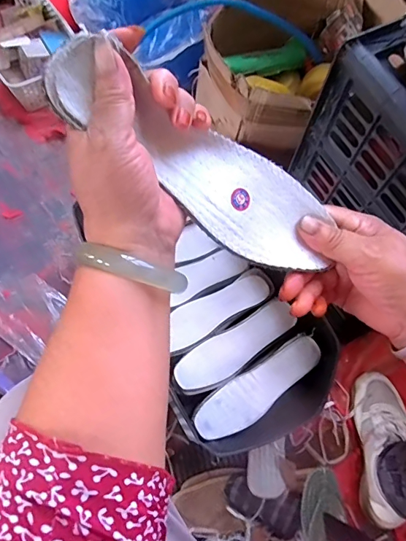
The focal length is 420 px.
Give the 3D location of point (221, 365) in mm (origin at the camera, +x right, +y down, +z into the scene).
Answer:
(31, 159, 692)

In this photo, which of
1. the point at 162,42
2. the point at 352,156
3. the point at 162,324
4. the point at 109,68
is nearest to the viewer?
the point at 109,68

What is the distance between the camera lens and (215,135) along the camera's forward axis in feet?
0.922

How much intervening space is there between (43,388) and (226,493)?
543 mm

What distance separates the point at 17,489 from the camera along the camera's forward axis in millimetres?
210

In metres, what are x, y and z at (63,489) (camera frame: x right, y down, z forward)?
(-0.069, 0.109, 0.206)

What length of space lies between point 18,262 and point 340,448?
695 millimetres

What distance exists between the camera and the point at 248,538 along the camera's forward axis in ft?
2.131

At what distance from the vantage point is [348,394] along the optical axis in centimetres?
75.6

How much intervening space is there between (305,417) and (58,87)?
59.7cm

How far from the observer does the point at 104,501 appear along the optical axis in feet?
0.701

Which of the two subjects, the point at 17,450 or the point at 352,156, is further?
the point at 352,156

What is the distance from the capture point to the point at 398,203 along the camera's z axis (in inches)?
19.34

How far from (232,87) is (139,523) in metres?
0.674

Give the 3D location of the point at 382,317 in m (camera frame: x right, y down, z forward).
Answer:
(0.134, 0.035, 0.310)

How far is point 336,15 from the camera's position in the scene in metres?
0.879

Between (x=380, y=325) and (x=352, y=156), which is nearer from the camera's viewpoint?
(x=380, y=325)

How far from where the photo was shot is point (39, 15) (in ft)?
3.369

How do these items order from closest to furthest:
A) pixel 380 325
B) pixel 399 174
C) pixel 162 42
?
pixel 380 325, pixel 399 174, pixel 162 42

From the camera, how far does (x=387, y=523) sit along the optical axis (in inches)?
26.40

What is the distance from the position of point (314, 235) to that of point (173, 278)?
11.1cm

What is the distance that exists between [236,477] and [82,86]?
629mm

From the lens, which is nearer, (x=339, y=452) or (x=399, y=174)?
(x=399, y=174)
